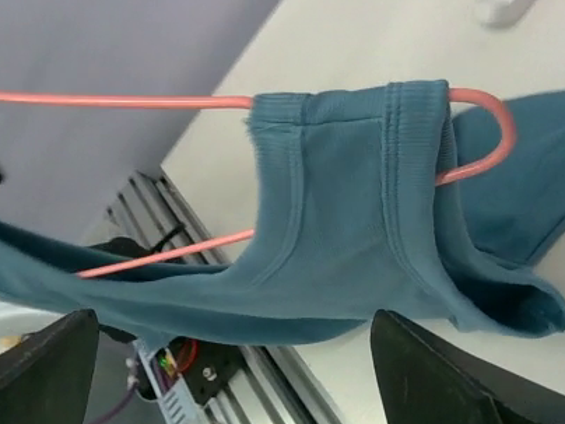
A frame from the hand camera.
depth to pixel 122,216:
80.1 cm
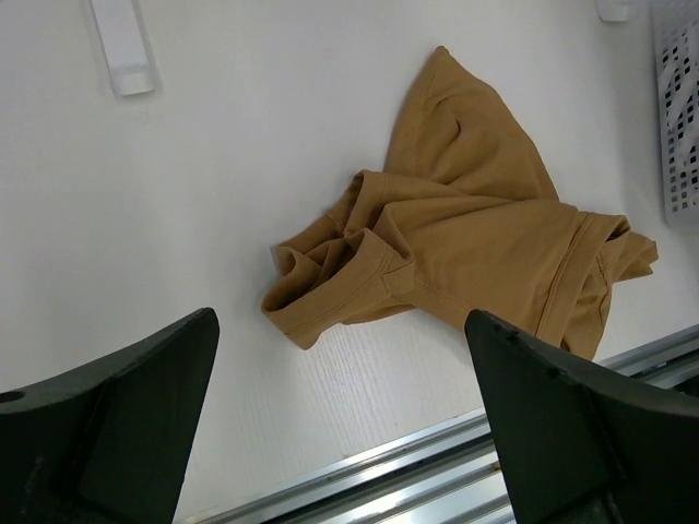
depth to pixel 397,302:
35.1 cm
